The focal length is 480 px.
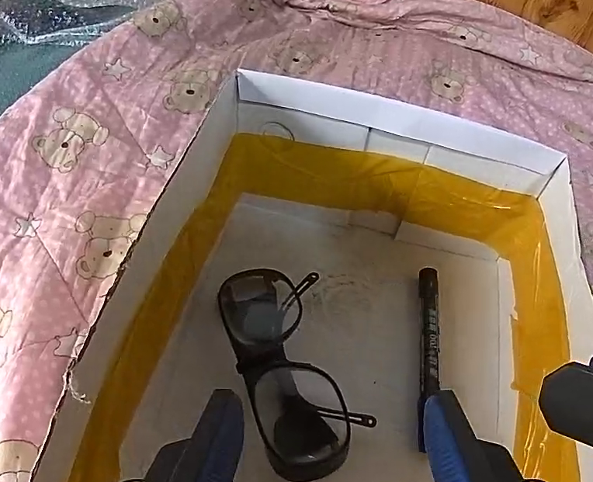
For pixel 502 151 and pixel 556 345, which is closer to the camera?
pixel 556 345

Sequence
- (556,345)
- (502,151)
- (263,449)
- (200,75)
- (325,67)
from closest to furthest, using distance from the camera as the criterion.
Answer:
(556,345) → (263,449) → (502,151) → (200,75) → (325,67)

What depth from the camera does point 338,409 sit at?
0.279 meters

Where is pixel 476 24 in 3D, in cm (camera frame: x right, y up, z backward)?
(23.0, 28.9, -54.9)

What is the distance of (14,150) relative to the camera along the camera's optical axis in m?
0.362

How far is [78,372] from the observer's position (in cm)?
16.1

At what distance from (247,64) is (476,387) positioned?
38.4 centimetres

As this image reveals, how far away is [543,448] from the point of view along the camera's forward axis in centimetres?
21.2

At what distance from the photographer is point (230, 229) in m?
0.352

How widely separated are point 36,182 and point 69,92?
0.324 ft

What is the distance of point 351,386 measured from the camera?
291mm

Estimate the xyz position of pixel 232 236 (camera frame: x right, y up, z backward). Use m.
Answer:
(-0.047, 0.004, -0.349)

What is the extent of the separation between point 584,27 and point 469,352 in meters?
0.504

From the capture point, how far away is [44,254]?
330mm

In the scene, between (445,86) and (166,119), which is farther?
(445,86)

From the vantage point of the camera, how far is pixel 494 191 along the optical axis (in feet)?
1.016

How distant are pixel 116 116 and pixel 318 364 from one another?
28.5 cm

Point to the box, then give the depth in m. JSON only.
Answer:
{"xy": [553, 218], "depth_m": 0.274}
